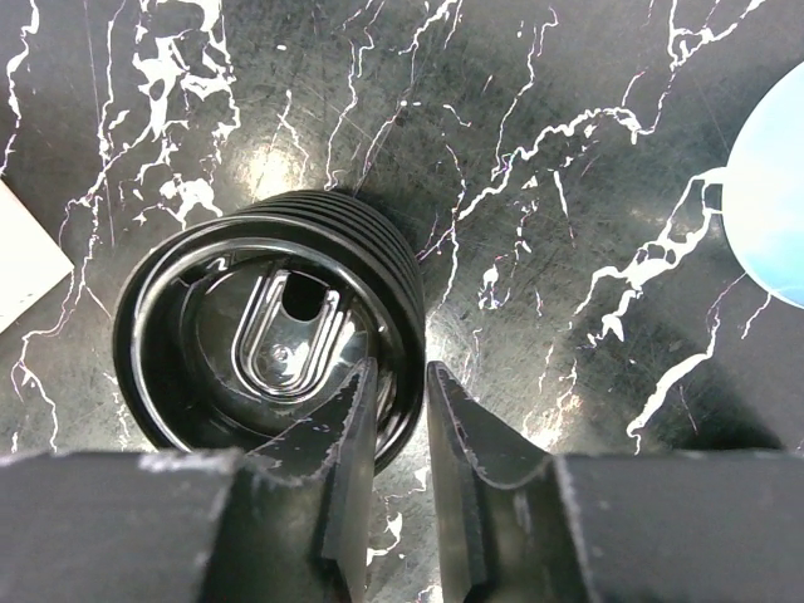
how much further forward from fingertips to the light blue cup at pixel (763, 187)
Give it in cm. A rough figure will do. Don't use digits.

Seven centimetres

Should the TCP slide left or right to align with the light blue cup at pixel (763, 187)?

Right

